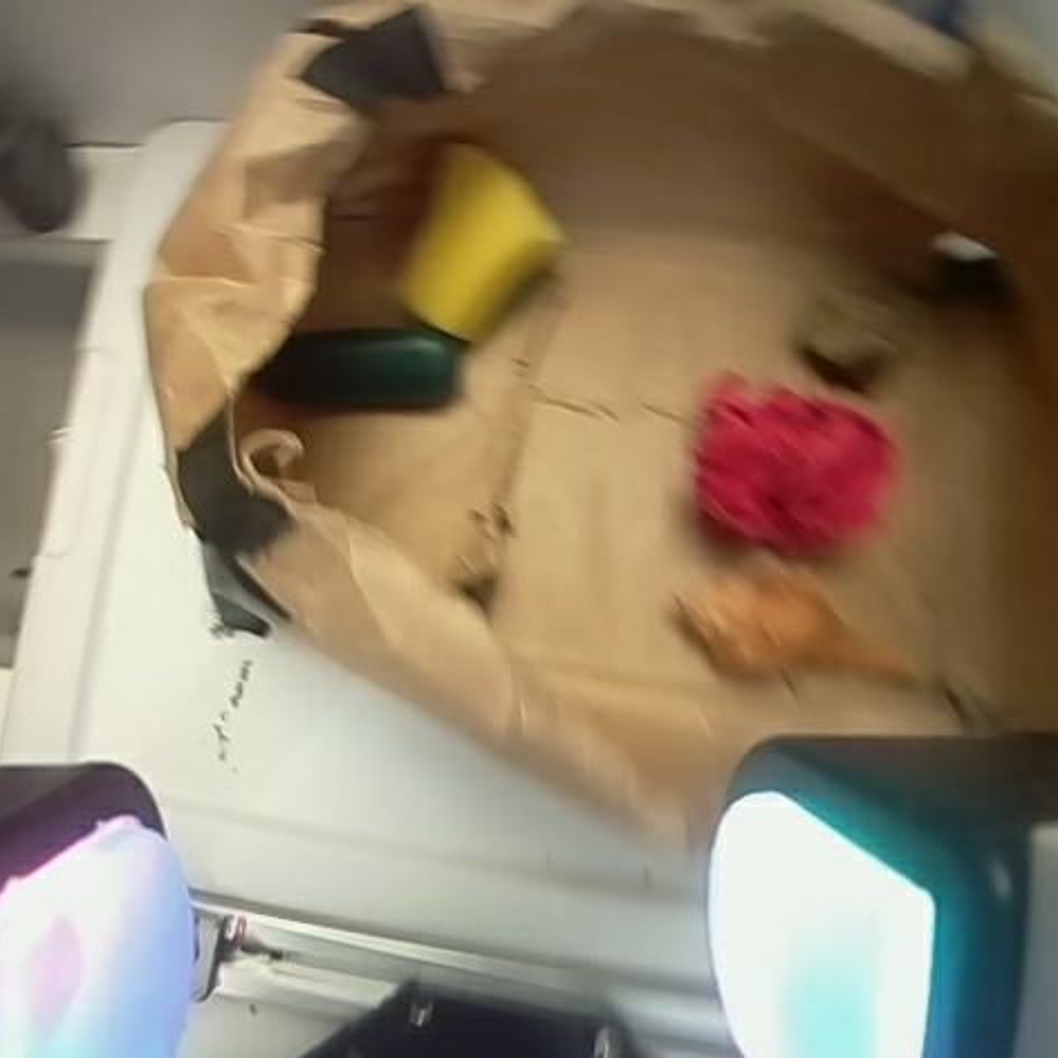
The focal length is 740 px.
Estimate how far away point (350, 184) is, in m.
0.268
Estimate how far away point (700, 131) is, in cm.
24.8
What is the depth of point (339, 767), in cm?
26.3
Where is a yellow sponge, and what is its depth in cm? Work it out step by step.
Pixel: (489, 234)
Endpoints: (422, 317), (517, 175)
Size in the image = sqrt((517 - 422)^2 + (317 - 175)^2) = 171 px
True size ≈ 5.4 cm
Depth = focal length * true size / size in the image = 740 * 5.4 / 171 = 23.4 cm
